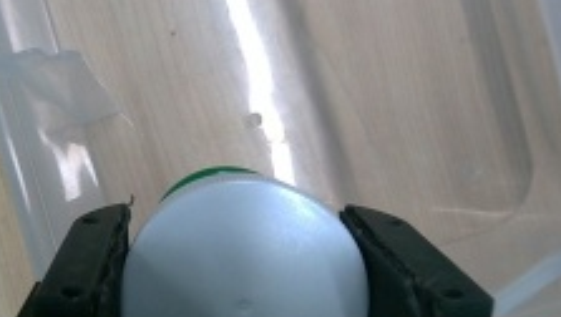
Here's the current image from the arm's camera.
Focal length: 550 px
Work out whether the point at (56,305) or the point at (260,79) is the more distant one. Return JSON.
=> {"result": "point at (260,79)"}
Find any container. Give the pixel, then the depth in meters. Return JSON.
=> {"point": [240, 300], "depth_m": 0.083}
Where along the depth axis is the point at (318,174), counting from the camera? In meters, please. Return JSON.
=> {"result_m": 0.231}
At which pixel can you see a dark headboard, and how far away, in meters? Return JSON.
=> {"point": null, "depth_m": null}
